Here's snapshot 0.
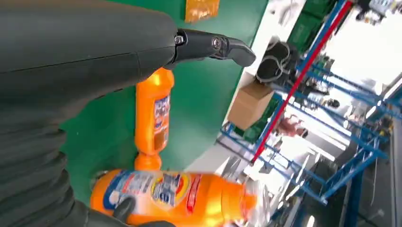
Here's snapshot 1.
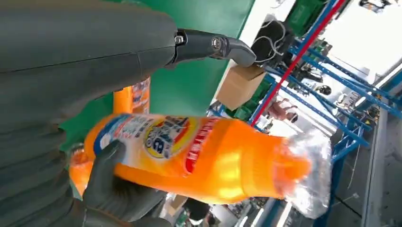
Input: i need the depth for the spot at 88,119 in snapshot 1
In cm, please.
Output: 47.7 cm
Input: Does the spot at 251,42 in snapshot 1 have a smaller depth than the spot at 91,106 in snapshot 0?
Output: nope
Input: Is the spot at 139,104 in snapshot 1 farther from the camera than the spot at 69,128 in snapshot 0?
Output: yep
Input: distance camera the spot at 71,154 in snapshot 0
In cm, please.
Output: 41.1 cm
